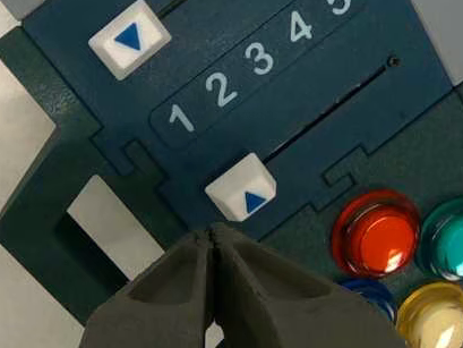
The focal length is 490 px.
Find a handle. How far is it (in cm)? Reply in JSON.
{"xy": [50, 226], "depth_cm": 14.9}
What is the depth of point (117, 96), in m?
0.143
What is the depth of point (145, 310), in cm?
8.5
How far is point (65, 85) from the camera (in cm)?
13.9
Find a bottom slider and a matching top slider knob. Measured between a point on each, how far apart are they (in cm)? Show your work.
Bottom slider: at (242, 191), depth ~ 14.6 cm
Matching top slider knob: at (128, 40), depth ~ 12.5 cm
Gap in the image plane ~ 5.1 cm
Depth gap = 14.6 - 12.5 = 2.1 cm
Total distance = sqrt(gap in the image plane**2 + depth gap**2) = sqrt(5.1**2 + 2.1**2) = 5.5 cm
